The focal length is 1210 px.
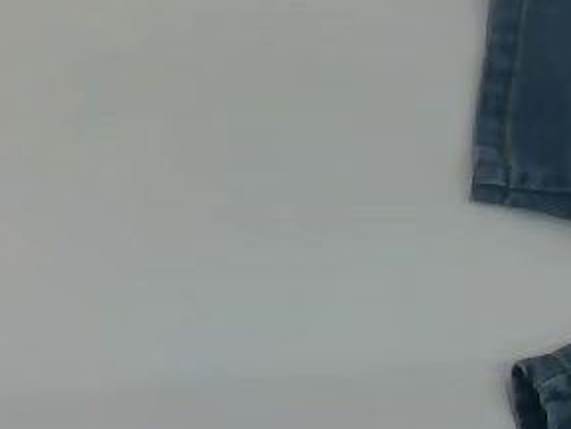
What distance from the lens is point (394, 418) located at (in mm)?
486

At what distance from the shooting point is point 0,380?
50.4 centimetres

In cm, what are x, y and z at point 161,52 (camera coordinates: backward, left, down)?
(-63.0, 6.3, -8.2)

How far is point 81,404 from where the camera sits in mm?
495

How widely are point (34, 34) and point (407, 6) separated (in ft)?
0.633

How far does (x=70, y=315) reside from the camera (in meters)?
0.524

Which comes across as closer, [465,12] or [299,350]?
[299,350]

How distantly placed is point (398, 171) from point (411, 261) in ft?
0.180

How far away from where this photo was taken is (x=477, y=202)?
1.838ft

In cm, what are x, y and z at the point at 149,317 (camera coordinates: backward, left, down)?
(-52.2, 5.8, 4.4)

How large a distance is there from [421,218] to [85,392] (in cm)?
17.0

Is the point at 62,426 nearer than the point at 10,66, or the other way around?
the point at 62,426

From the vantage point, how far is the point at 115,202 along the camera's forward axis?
0.565 metres

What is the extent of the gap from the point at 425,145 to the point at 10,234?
0.646 feet

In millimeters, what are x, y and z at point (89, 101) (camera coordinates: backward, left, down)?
(-608, 95, -54)

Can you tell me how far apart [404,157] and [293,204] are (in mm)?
60

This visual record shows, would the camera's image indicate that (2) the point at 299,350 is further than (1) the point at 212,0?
No

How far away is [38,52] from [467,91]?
0.216 meters

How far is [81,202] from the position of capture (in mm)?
566

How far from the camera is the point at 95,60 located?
0.626m

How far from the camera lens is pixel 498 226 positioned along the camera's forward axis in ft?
1.804
